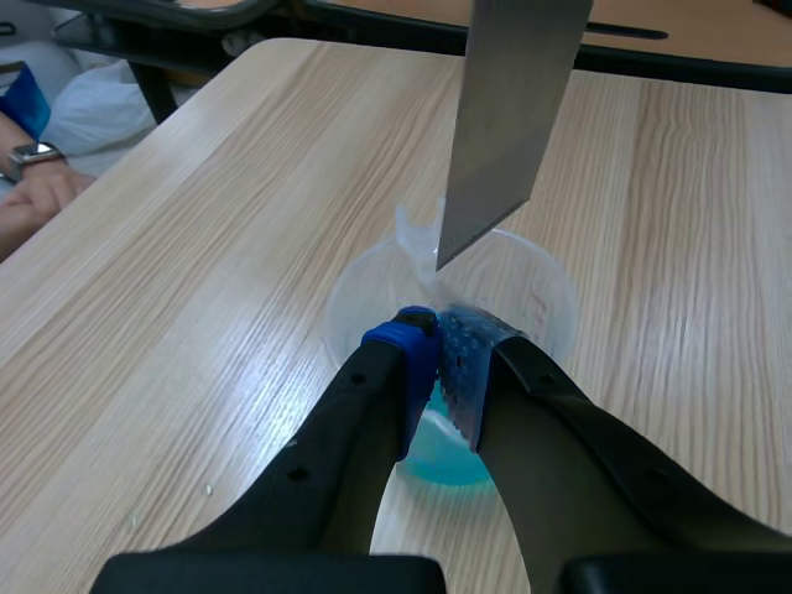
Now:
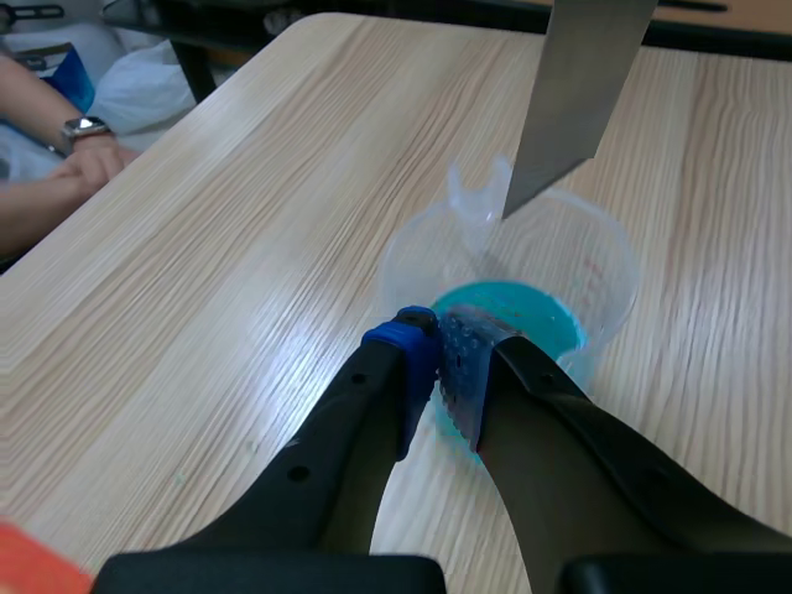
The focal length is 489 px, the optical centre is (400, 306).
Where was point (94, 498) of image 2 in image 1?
[39, 552]
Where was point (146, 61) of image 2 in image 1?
[103, 79]
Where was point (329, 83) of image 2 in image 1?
[285, 109]
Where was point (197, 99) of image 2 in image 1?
[157, 119]
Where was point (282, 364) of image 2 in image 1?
[239, 400]
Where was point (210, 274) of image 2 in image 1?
[165, 308]
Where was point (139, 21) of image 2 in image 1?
[93, 41]
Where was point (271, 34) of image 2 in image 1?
[230, 55]
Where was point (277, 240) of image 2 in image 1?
[233, 271]
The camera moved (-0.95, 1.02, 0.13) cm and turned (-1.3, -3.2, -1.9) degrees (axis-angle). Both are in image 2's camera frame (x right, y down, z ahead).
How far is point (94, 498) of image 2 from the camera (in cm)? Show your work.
In image 1: (39, 552)
Lens distortion: small
With the camera's turn undone = (39, 552) rotated by (1.3, 3.2, 1.9) degrees = (76, 518)
Disparity in y = 518 − 498 = 20 px
Pixels from centre = 518 − 306 = 212 px
Depth = (focal length × move down − pixels from centre × move ahead) / disparity = (489 × 1.02 − 212 × 0.13) / 20 = (498.78 − 27.56) / 20 = 471.22 / 20 = 23.6 cm
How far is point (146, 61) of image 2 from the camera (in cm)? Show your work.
In image 1: (103, 79)
Lens distortion: small
With the camera's turn undone = (103, 79) rotated by (1.3, 3.2, 1.9) degrees = (144, 64)
Disparity in y = 64 − 61 = 3 px, too small to triangulate
Depth by eye ≈ 172.8 cm
